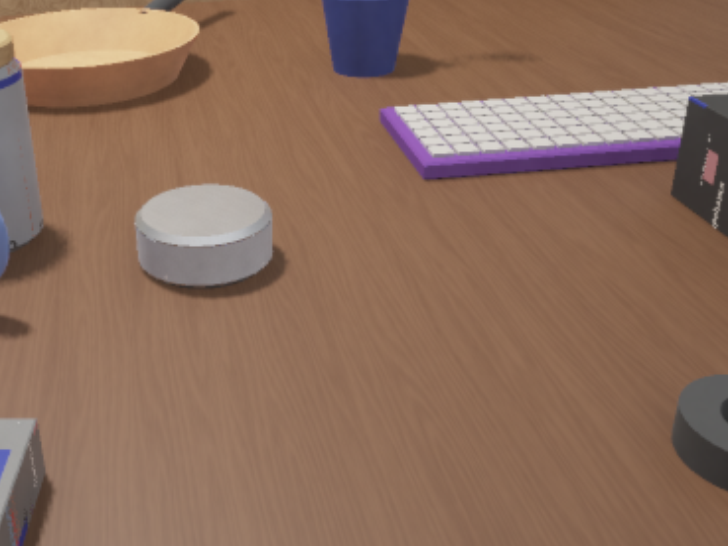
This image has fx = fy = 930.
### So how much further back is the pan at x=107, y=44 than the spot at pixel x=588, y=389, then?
528mm

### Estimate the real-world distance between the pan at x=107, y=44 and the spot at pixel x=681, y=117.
594mm

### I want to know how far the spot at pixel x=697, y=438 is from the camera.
422mm

